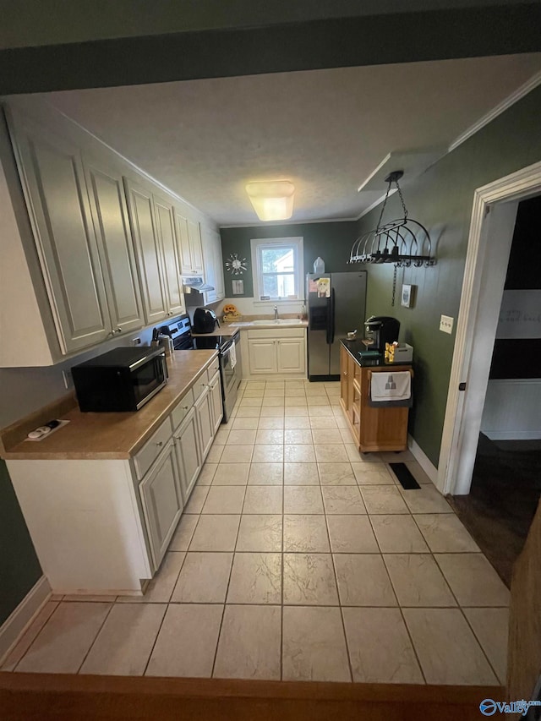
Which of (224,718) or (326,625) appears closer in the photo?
(224,718)

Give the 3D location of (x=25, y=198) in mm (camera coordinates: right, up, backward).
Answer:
(-1039, 689, -1212)

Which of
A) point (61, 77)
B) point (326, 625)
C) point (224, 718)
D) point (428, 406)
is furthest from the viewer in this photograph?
point (428, 406)

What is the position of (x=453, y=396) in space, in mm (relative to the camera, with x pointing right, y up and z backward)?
(1283, -255, -2000)

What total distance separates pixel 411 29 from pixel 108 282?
1738 millimetres

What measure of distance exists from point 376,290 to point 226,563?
335 cm

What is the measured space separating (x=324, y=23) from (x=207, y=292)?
3076 mm

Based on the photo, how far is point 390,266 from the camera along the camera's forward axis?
3.15 metres

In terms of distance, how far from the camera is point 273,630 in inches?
55.1

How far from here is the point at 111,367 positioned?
5.34 ft

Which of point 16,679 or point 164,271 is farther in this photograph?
point 164,271

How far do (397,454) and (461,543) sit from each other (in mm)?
937

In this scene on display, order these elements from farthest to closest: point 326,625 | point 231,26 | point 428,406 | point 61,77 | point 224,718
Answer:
1. point 428,406
2. point 326,625
3. point 224,718
4. point 61,77
5. point 231,26

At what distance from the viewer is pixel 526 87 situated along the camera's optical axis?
4.26 ft

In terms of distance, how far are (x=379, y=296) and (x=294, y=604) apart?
3199 millimetres

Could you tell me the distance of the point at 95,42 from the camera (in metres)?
0.74

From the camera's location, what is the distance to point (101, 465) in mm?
1381

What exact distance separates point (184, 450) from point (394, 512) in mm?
1580

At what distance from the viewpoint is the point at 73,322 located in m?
1.47

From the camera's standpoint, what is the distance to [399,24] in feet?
2.36

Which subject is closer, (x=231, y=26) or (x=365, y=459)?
(x=231, y=26)

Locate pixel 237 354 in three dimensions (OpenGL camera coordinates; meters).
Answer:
(-0.49, 0.09, -4.30)

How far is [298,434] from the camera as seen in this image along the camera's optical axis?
3.07 metres
